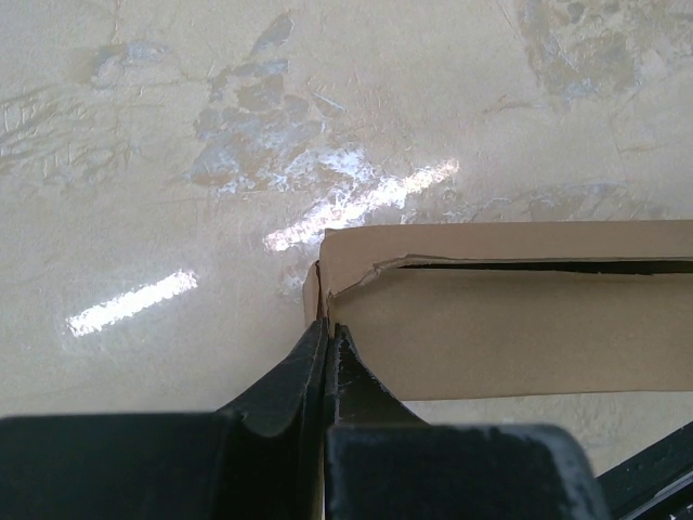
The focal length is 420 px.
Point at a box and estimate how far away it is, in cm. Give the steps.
Pixel: (458, 311)
Edges: (497, 224), (502, 396)
Size in the image = √((502 - 497)² + (396 - 224)²) = 172 px
Physical size ≈ 6.7 cm
Distance from the camera = focal length × physical size / size in the image = 420 × 6.7 / 172 = 16.4 cm
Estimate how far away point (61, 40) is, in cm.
23.6
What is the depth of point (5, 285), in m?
0.224
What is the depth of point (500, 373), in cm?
16.2
